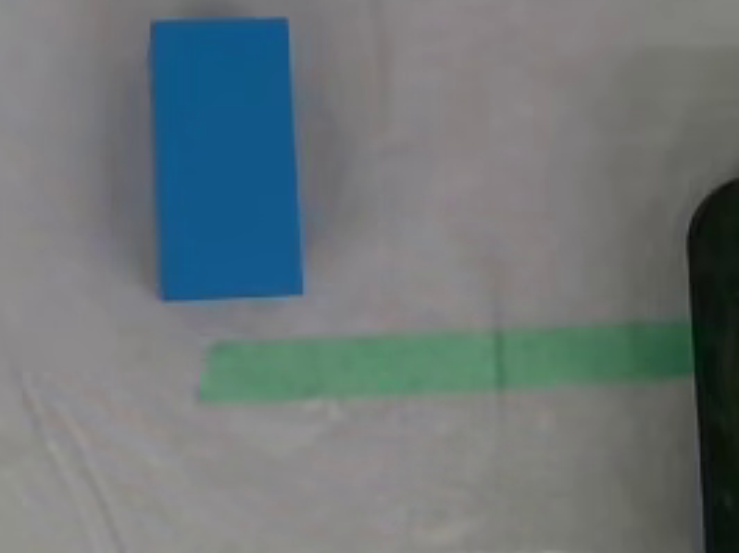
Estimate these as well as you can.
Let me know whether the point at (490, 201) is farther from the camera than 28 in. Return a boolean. false
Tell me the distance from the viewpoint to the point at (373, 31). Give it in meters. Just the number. 0.352
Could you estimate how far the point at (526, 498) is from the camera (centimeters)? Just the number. 36.2
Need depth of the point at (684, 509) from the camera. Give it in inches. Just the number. 14.7
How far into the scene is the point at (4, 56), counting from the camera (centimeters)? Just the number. 32.6
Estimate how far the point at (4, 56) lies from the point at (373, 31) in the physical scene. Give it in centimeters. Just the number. 11.9
